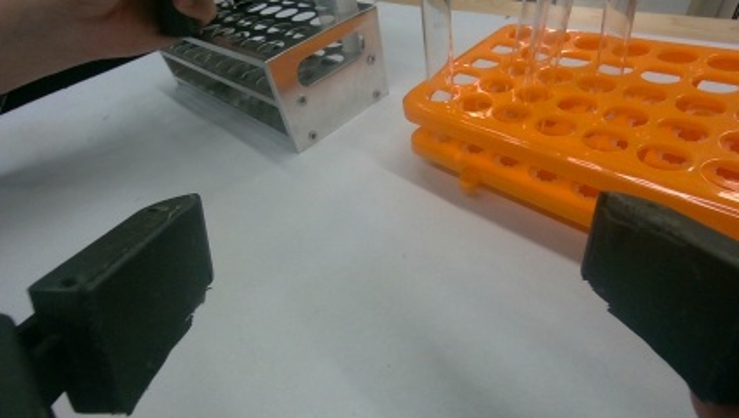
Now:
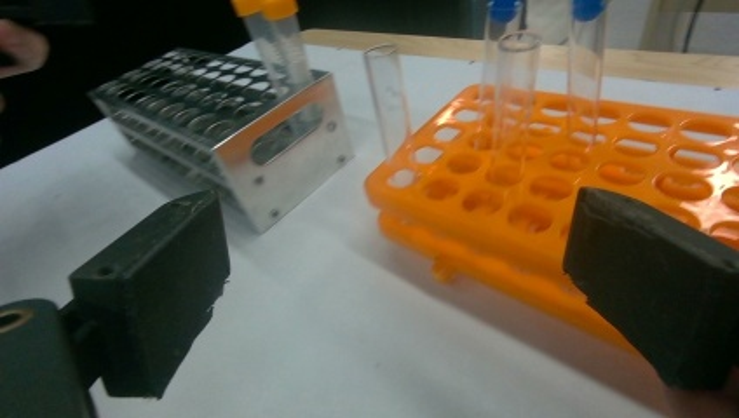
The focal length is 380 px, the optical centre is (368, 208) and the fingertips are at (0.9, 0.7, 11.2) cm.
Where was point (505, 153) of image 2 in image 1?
[536, 78]
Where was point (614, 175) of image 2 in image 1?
[638, 96]
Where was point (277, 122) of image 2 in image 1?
[325, 46]
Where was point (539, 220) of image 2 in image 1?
[564, 126]
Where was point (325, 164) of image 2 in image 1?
[361, 96]
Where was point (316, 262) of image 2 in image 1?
[350, 175]
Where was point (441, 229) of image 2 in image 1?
[474, 136]
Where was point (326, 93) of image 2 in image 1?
[370, 25]
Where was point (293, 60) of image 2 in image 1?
out of view
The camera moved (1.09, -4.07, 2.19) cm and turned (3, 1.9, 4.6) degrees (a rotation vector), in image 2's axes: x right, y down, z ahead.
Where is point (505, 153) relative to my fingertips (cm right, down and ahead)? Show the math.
In image 1: (536, 78)
Lens distortion: small
With the camera's turn undone = (536, 78) rotated by (-3, -1.9, -4.6) degrees = (509, 89)
Disparity in y = 89 − 153 = -64 px
Pixels from centre = 89 − 208 = -119 px
Depth = (focal length × move down − pixels from centre × move ahead) / disparity = (380 × (-4.07) − (-119) × 2.19) / (-64) = (-1546.6 − (-260.61)) / (-64) = -1285.99 / (-64) = 20.1 cm
Right of the camera = (x − centre x) × depth / focal length = (505 − 368) × 20.1 / 380 = 7.2 cm
Down from the camera = (y − centre y) × depth / focal length = (153 − 208) × 20.1 / 380 = -2.9 cm
Offset = (right, down, depth) − fingertips = (7.2, -2.9, 20.1) − (0.9, 0.7, 11.2) = (6.3, -3.6, 8.9) cm
Between the fingers? no
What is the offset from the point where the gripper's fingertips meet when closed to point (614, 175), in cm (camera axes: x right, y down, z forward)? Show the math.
In image 1: (638, 96)
Lens distortion: small
With the camera's turn undone = (638, 96) rotated by (-3, -1.9, -4.6) degrees = (607, 100)
Disparity in y = 100 − 175 = -75 px
Pixels from centre = 100 − 208 = -108 px
Depth = (focal length × move down − pixels from centre × move ahead) / disparity = (380 × (-4.07) − (-108) × 2.19) / (-75) = (-1546.6 − (-236.52)) / (-75) = -1310.08 / (-75) = 17.5 cm
Right of the camera = (x − centre x) × depth / focal length = (614 − 368) × 17.5 / 380 = 11.3 cm
Down from the camera = (y − centre y) × depth / focal length = (175 − 208) × 17.5 / 380 = -1.5 cm
Offset = (right, down, depth) − fingertips = (11.3, -1.5, 17.5) − (0.9, 0.7, 11.2) = (10.4, -2.2, 6.3) cm
Between the fingers? no
